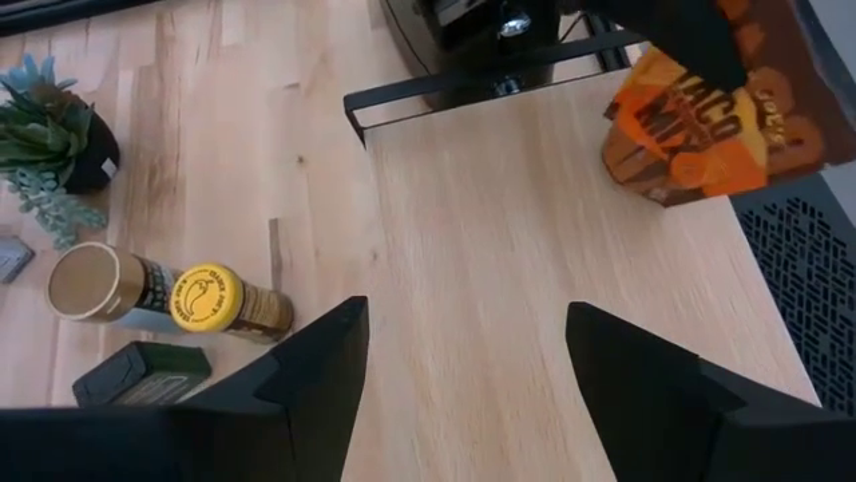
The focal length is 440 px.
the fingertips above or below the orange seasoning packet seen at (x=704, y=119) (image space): Below
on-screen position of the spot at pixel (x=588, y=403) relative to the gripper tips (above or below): Below
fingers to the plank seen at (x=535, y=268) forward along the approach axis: 12.7 cm
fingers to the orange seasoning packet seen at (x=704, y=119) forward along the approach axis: 8.3 cm
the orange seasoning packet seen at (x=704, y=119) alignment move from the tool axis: Right by 9.8 cm / up by 4.2 cm
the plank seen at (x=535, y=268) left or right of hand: Right
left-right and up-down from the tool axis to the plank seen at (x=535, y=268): Right by 4.8 cm / down by 4.2 cm
